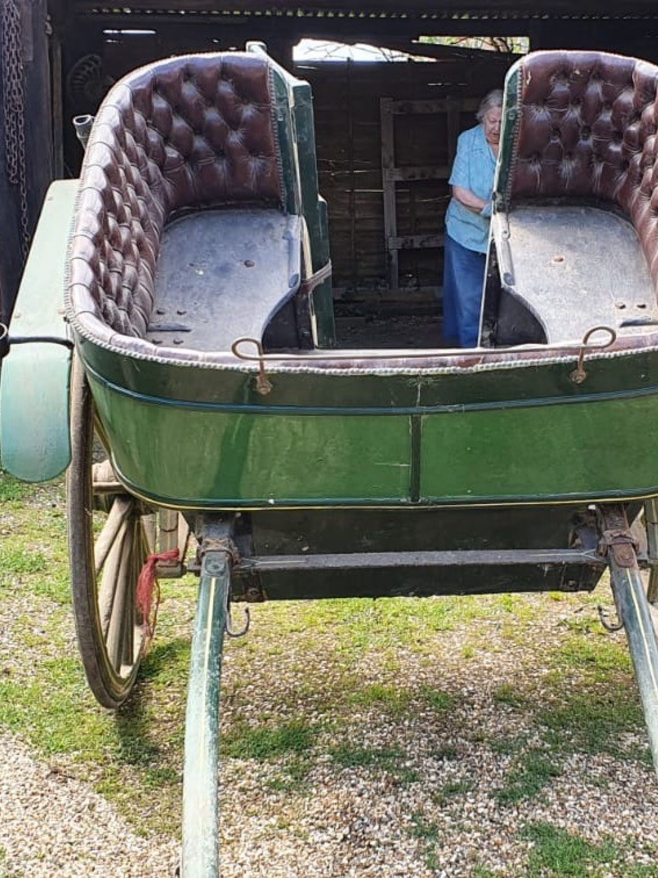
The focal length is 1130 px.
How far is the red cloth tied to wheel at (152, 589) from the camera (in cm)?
265.0
